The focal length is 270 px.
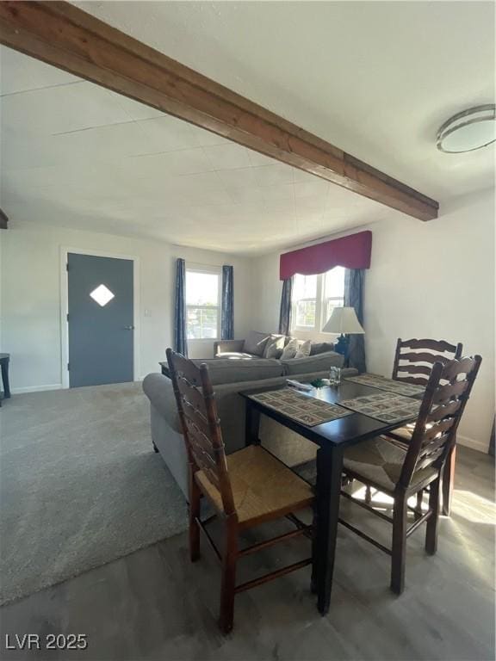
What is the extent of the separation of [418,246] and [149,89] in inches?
116

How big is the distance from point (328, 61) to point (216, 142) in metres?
0.86

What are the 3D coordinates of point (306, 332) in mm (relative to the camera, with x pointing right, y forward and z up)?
(1000, 4645, -37)

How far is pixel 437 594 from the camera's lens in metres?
1.21

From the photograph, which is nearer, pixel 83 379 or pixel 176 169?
pixel 176 169

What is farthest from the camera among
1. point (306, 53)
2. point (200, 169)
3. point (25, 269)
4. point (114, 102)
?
point (25, 269)

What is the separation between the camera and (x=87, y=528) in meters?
1.54

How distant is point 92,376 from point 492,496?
4.80m

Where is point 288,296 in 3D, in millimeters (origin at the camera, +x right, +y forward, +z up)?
(731, 4891, 607)

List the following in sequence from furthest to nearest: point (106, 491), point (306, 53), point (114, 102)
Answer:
1. point (106, 491)
2. point (114, 102)
3. point (306, 53)

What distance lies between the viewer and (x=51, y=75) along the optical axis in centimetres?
137

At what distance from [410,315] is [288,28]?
285cm

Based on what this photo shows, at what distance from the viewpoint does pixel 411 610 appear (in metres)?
1.14

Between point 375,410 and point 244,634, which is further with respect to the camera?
point 375,410

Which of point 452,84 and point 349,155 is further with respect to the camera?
point 349,155

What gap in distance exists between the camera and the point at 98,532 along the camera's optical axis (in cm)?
151

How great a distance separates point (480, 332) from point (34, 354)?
539 centimetres

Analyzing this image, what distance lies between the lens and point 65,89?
146cm

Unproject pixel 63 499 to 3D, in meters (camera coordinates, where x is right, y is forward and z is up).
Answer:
(-1.19, 1.76, -1.09)

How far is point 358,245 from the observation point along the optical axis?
3.58m

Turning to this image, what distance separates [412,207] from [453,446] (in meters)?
2.17

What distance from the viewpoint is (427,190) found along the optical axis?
8.51 feet

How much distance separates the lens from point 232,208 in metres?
3.09
